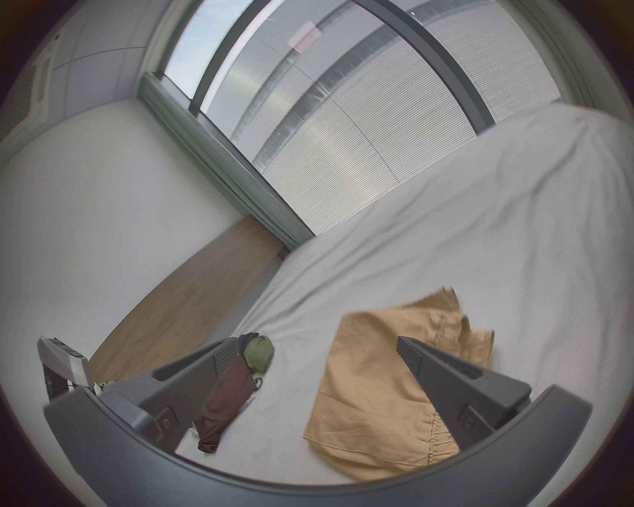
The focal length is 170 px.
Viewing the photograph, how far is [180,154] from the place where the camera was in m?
1.14

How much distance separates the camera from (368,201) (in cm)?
109.1

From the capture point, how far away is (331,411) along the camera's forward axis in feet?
0.58

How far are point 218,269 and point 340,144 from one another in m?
1.10

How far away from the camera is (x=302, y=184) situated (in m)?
1.19

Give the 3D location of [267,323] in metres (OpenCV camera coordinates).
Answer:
(-0.195, 0.276, 0.638)

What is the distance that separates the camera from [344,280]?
1.636 feet

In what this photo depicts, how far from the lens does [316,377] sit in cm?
29.2

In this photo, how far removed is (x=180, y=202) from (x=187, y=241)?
33.0cm

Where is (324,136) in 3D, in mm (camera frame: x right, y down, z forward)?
(53, -745, 955)

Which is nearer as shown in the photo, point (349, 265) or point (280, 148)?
point (349, 265)

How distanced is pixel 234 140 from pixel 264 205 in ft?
2.10

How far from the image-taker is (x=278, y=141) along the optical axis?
106.8 cm

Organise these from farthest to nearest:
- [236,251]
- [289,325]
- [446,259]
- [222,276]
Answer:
[236,251] > [222,276] > [289,325] > [446,259]

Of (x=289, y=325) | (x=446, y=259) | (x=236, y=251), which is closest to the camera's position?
(x=446, y=259)

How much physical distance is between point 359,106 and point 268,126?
2.101ft

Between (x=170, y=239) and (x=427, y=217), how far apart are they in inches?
52.13

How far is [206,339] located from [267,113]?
147.8cm

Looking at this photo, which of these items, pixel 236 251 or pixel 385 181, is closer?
pixel 385 181

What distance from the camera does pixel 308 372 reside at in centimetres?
31.4

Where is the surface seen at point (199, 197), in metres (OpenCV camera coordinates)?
(-0.913, -0.443, 1.145)

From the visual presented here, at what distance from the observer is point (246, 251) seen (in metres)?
1.18
